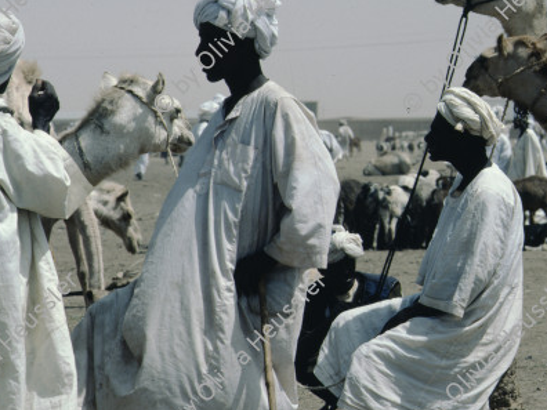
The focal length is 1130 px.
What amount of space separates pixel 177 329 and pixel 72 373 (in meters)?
0.45

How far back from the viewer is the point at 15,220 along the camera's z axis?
435 cm

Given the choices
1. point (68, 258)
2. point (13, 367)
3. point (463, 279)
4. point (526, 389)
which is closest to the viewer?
point (13, 367)

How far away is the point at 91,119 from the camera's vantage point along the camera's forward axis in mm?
9774

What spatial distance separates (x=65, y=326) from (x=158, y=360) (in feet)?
1.29

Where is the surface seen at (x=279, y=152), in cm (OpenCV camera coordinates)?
(2, -21, 454)

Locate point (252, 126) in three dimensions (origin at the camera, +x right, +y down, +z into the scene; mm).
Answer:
(-88, -323, 4630)

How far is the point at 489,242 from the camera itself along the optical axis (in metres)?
5.32

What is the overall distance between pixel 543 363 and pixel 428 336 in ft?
13.0

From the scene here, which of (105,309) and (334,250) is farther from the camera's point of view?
(334,250)

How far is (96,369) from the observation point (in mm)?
4764

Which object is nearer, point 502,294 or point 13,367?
point 13,367

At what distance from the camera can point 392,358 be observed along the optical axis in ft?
17.3

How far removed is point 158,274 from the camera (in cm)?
458

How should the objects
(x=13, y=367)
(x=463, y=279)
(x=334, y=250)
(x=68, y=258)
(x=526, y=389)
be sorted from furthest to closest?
1. (x=68, y=258)
2. (x=526, y=389)
3. (x=334, y=250)
4. (x=463, y=279)
5. (x=13, y=367)

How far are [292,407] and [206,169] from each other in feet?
3.46

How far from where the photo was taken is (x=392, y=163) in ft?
121

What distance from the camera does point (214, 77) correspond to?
15.3 feet

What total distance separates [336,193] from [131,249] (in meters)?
9.81

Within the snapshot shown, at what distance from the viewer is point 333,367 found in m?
5.57

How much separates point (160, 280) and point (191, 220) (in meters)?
0.28

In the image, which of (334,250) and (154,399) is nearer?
(154,399)

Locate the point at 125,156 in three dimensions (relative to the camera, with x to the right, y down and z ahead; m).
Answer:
(-1.29, -0.42, 9.75)
